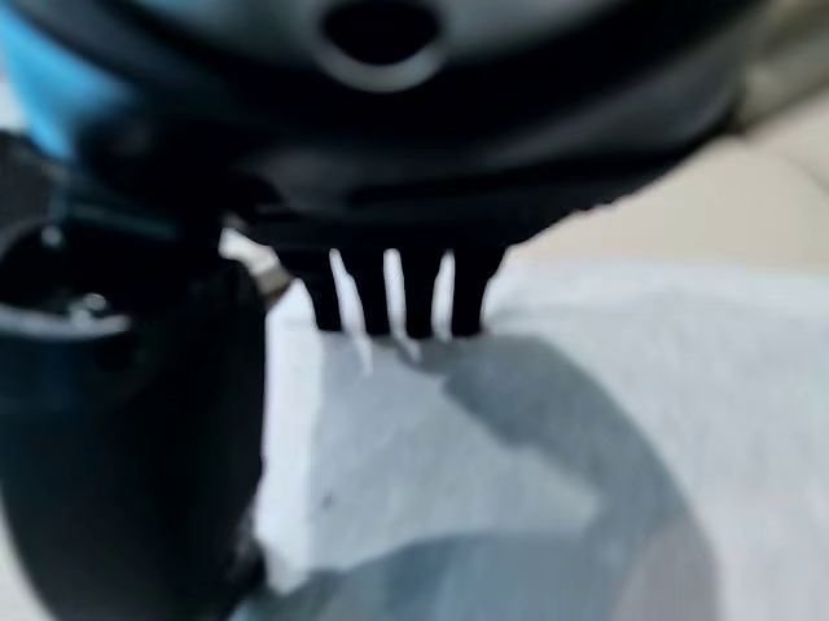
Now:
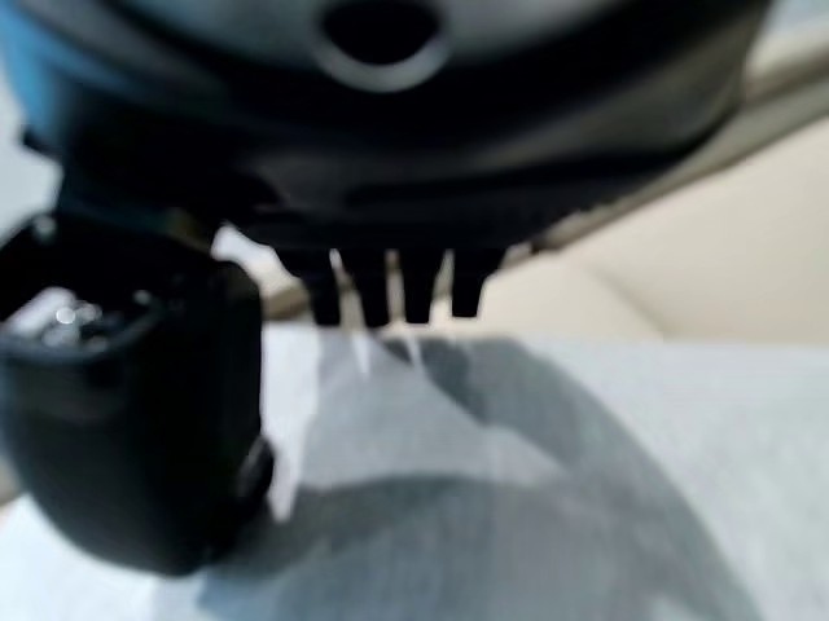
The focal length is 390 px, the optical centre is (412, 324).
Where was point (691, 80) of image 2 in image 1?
on the gripper
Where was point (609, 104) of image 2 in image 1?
on the gripper
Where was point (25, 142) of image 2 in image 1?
on the gripper
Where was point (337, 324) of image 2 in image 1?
on the gripper
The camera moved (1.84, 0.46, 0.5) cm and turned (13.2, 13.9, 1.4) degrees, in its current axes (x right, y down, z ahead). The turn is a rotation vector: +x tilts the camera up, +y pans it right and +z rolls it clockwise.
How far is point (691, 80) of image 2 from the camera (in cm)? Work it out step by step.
Same point in image 1: it moves with the camera, so can't triangulate
Estimated depth ~ 4.7 cm
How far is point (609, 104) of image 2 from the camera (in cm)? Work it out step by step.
Same point in image 1: it moves with the camera, so can't triangulate
Estimated depth ~ 4.6 cm
